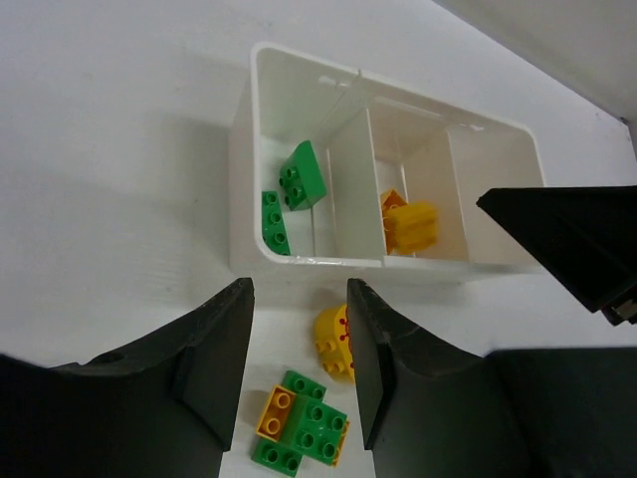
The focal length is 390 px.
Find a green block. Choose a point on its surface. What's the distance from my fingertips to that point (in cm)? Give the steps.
Where the fingertips would meet: pixel (305, 287), depth ≈ 14.9 cm
Green block: pixel (302, 181), depth ≈ 29.6 cm
Ahead = object depth − fingertip depth = 29.6 − 14.9 = 14.7 cm
Right of the fingertips ≈ -0.8 cm
Down from the fingertips ≈ -6.4 cm
Straight-line distance = √(ahead² + right² + down²) = √(14.7² + (-0.8)² + (-6.4)²) = 16.1 cm
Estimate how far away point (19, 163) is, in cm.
23.9
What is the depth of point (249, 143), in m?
0.228
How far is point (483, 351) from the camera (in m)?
0.388
